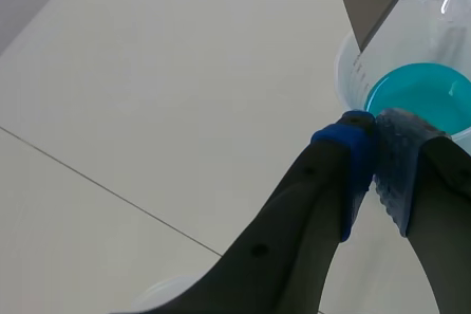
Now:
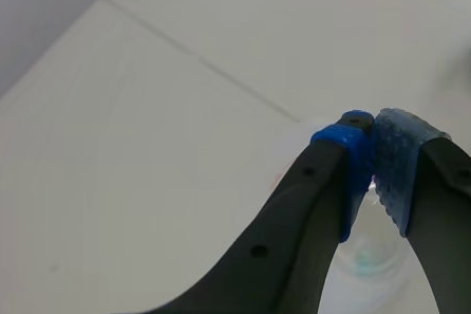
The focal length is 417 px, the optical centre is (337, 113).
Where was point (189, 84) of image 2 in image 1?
[66, 202]
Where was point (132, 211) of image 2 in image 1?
out of view
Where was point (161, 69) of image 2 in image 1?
[32, 188]
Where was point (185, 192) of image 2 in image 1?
out of view
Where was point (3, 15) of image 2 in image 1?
out of view
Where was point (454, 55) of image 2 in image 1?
hidden
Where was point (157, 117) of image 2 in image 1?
[30, 248]
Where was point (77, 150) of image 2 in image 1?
out of view
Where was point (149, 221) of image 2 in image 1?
out of view
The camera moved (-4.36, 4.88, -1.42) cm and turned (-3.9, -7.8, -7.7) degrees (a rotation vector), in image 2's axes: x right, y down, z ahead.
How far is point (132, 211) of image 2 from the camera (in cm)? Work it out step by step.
Same point in image 1: out of view, so can't triangulate
Depth by eye ≈ 33.5 cm
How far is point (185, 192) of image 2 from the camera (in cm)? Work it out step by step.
Same point in image 1: out of view, so can't triangulate
Depth by eye ≈ 33.0 cm
